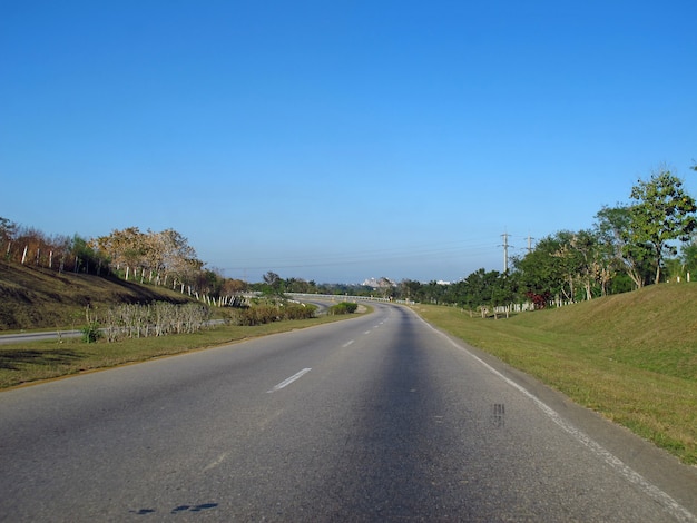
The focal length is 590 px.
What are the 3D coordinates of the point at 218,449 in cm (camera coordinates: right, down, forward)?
(-140, 202, 631)

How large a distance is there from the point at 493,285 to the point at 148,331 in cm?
5972

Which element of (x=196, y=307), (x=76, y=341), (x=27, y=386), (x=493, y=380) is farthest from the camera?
(x=196, y=307)

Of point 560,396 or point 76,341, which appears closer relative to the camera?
point 560,396

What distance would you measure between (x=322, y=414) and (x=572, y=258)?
6297 cm

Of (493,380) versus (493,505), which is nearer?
(493,505)

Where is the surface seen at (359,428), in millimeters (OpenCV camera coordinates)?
(136, 2148, 7516)

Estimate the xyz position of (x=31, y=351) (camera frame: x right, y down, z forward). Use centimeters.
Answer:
(-870, 246, 1609)

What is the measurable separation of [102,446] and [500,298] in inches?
2798

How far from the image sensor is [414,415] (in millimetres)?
8555

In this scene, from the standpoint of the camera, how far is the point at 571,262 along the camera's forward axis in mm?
66125

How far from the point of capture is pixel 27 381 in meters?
11.1

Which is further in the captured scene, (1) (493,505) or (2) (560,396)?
(2) (560,396)

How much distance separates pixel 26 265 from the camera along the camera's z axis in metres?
40.5

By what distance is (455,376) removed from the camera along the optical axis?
1335 cm

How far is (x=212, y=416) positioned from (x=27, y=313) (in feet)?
95.7

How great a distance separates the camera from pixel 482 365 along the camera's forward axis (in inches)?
629

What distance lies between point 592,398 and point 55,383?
986cm

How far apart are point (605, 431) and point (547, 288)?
71.4 meters

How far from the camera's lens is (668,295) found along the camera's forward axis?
117 ft

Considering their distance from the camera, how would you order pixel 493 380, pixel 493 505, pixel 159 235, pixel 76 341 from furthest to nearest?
pixel 159 235, pixel 76 341, pixel 493 380, pixel 493 505

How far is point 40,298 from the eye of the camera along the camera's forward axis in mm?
35562

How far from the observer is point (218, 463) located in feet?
19.0
